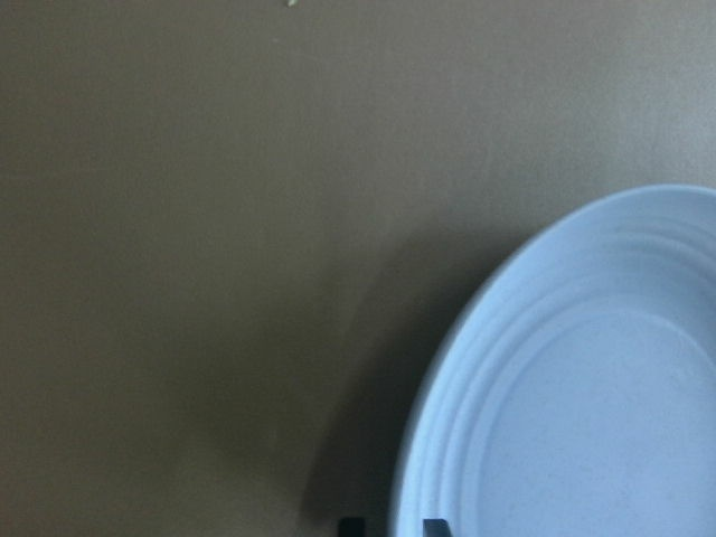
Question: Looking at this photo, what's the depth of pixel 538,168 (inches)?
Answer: 7.7 inches.

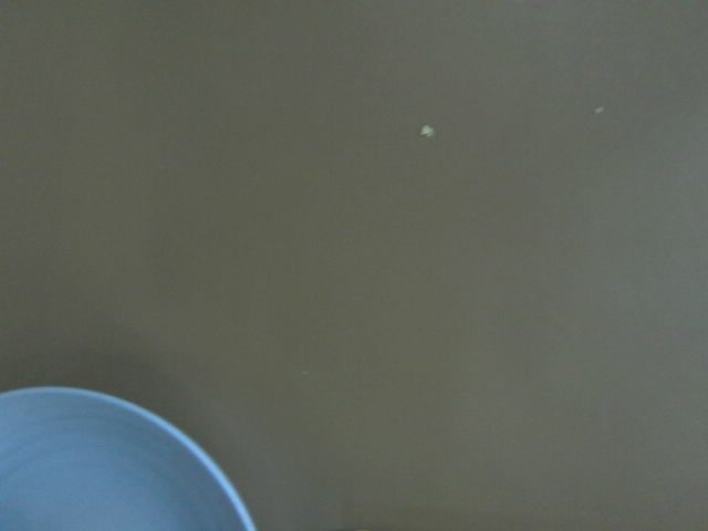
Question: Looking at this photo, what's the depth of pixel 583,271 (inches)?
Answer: 10.3 inches.

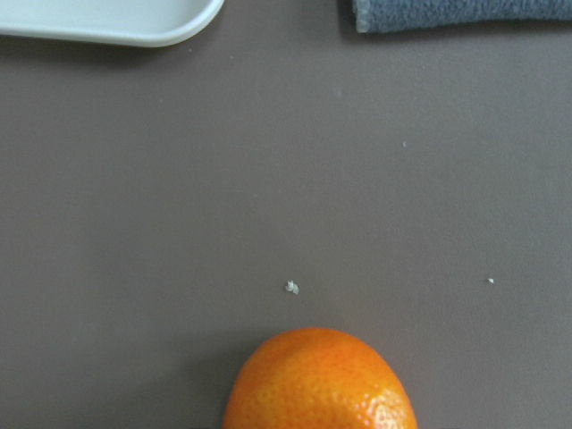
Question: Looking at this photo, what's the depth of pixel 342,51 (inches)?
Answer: 7.3 inches.

